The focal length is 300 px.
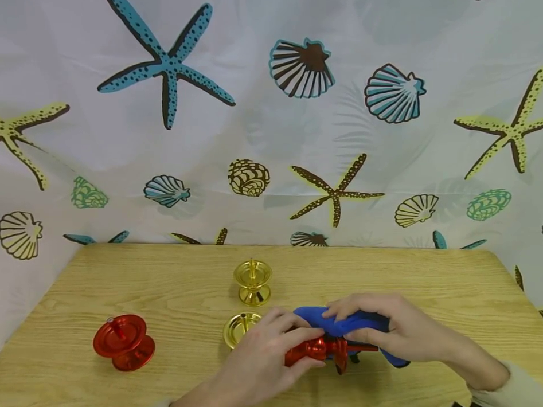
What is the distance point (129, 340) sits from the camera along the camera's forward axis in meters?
0.50

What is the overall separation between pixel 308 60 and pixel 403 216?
421 millimetres

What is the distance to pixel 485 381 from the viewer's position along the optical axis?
31.8cm

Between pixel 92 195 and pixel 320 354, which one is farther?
pixel 92 195

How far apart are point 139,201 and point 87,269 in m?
0.21

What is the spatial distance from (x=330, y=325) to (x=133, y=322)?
1.042 feet

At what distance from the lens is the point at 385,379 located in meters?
0.49

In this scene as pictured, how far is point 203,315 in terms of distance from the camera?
1.962 feet

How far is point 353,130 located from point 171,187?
373 millimetres

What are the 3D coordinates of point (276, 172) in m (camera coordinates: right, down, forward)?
(0.010, -0.066, 0.575)

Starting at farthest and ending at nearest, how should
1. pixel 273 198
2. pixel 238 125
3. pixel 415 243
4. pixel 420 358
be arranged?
pixel 415 243 > pixel 273 198 > pixel 238 125 > pixel 420 358

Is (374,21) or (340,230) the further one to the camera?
(340,230)

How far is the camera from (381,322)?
35.9 centimetres

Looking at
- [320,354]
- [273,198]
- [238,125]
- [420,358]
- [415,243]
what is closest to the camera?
[420,358]

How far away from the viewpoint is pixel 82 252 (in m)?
0.76

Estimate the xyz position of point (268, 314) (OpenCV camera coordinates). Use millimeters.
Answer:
(-3, 157, 388)

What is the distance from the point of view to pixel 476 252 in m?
0.71

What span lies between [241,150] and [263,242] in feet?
0.96

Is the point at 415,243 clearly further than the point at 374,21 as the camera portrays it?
Yes

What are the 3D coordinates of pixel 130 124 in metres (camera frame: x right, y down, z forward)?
(-0.233, -0.145, 0.525)

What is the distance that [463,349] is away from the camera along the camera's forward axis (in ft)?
1.07

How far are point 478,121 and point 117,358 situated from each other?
74.7cm

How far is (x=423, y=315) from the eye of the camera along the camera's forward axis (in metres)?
0.34
